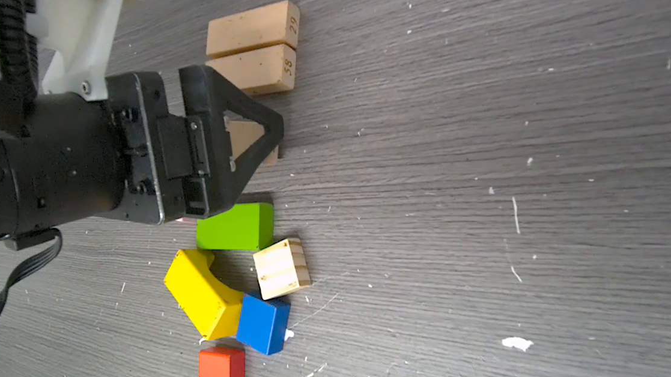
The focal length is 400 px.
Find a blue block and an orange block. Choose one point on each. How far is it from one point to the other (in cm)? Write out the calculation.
Blue block: pixel (265, 314), depth ≈ 25.3 cm
Orange block: pixel (221, 362), depth ≈ 26.9 cm
Offset across the image ≈ 4.6 cm
Depth offset = 26.9 - 25.3 = 1.6 cm
Distance = √(offset across the image² + depth offset²) = √(4.6² + 1.6²) = 4.9 cm
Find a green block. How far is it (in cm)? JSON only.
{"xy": [241, 229], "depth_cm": 27.0}
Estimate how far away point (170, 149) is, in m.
0.184
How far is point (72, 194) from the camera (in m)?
0.172
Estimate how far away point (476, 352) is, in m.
0.199
